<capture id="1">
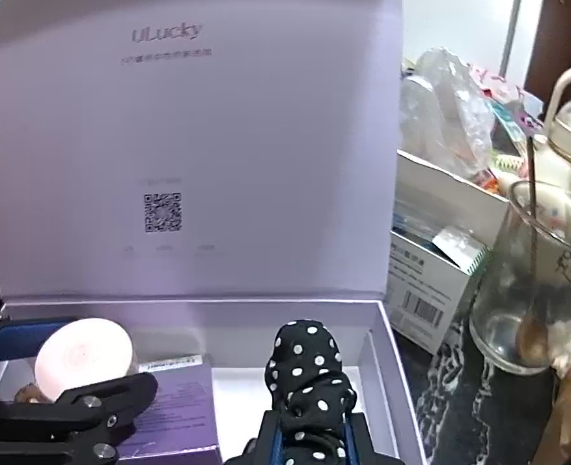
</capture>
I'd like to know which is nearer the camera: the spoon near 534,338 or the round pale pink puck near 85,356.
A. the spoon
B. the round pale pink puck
B
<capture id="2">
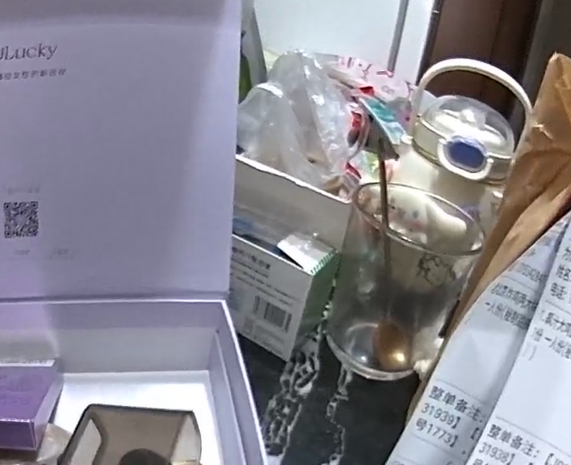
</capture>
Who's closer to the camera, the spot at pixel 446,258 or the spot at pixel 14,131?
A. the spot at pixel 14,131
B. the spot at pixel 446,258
A
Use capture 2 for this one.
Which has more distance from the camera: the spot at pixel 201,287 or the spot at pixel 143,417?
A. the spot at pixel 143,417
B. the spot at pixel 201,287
B
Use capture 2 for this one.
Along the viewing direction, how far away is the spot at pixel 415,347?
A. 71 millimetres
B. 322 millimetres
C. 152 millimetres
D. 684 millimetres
B
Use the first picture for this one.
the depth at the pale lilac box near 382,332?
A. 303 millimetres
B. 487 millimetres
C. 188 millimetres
C
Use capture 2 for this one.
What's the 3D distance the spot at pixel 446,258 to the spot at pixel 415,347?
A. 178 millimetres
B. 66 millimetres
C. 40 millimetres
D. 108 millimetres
B
